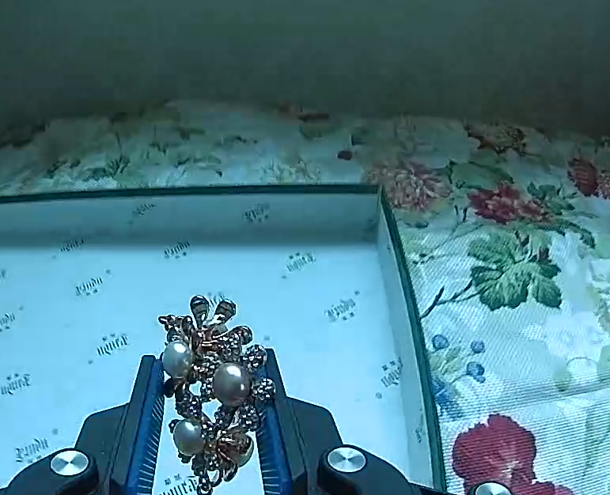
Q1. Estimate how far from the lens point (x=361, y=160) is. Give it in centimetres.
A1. ~40.3 centimetres

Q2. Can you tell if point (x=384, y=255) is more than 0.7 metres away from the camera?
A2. Nope

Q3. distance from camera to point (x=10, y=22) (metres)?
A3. ~0.408 metres

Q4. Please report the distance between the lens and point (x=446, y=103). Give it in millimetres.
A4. ~502 millimetres

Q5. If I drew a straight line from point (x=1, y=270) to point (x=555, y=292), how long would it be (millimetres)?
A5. ~364 millimetres

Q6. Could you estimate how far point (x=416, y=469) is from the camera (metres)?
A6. ~0.194 metres

